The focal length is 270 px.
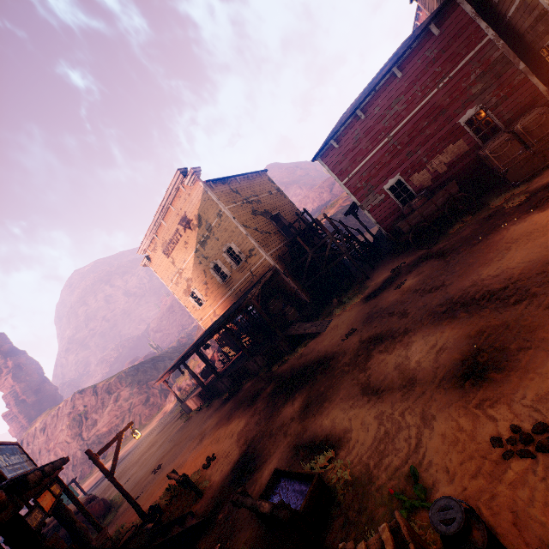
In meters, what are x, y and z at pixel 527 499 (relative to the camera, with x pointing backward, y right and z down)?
(-2.87, 2.65, 2.35)

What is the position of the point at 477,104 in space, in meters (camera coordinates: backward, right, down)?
(-11.57, 8.55, -7.18)

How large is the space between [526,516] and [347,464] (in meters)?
2.83

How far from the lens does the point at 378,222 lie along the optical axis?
15328 millimetres

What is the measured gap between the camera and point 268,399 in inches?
443

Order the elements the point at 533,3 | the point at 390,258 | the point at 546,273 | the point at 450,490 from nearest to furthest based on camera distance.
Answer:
the point at 450,490 → the point at 546,273 → the point at 533,3 → the point at 390,258

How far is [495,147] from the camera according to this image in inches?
405

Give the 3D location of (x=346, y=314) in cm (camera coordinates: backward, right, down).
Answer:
(-1314, 343, 191)

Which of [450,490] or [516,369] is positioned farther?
[516,369]

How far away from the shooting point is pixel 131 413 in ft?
149

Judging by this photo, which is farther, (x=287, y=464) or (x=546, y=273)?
(x=287, y=464)

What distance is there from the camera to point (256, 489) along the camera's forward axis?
6617mm

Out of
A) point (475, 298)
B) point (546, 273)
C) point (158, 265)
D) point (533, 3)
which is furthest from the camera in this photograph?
point (158, 265)

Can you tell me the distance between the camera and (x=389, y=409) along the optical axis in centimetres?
552

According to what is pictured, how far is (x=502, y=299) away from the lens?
577 cm

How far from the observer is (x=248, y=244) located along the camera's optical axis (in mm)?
17641

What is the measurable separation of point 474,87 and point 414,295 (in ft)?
31.2

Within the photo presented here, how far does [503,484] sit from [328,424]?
3.94m

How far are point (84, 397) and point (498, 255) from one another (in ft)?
216

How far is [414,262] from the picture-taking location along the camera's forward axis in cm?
1198

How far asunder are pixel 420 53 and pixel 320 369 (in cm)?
1383

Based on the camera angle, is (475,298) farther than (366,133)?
No

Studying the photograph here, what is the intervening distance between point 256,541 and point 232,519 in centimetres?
144
